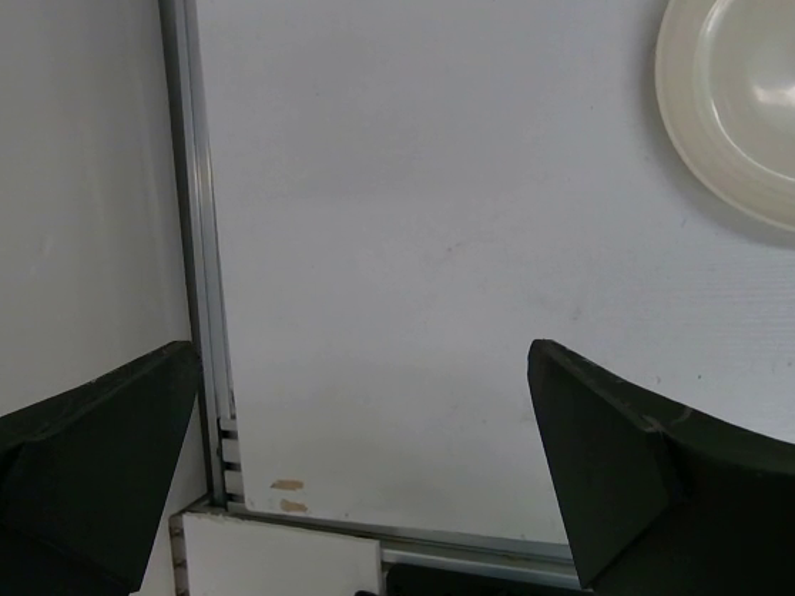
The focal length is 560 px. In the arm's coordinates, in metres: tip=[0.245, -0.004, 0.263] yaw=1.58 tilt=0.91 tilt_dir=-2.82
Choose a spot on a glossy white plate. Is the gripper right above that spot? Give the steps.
Glossy white plate: pixel (744, 43)
Where the gripper would land: (510, 299)
Error right in the picture: about 0.133 m
Error up in the picture: about 0.147 m
Picture right, in the arm's axes = (cos(yaw), sin(yaw)) = (cos(1.58), sin(1.58)) = (-0.009, 1.000)
Picture up, in the arm's axes = (-sin(yaw), cos(yaw)) = (-1.000, -0.009)
Move = error right * picture right + error up * picture up = 0.133 * (-0.009, 1.000) + 0.147 * (-1.000, -0.009) = (-0.148, 0.132) m
Goal = tip + move = (0.245, -0.004) + (-0.148, 0.132) = (0.097, 0.128) m
Length of the move = sqrt((-0.148)^2 + 0.132^2) = 0.198 m
Lined up (within 0.02 m)? 0.198 >= 0.02, so no
